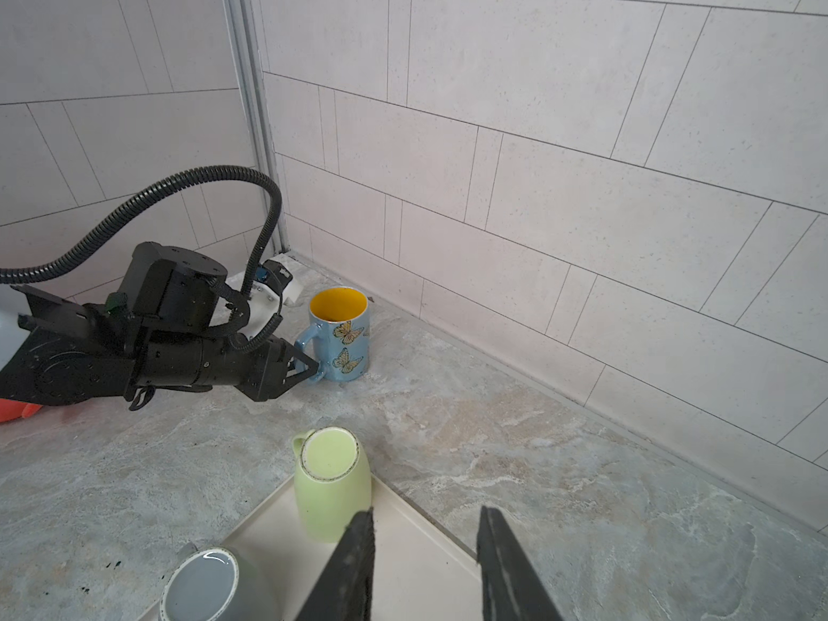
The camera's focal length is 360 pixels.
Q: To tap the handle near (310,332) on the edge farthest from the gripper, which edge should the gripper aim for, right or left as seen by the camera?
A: left
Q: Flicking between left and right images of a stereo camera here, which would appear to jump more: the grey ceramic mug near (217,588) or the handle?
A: the grey ceramic mug
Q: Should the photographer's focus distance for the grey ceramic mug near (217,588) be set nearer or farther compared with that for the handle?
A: nearer
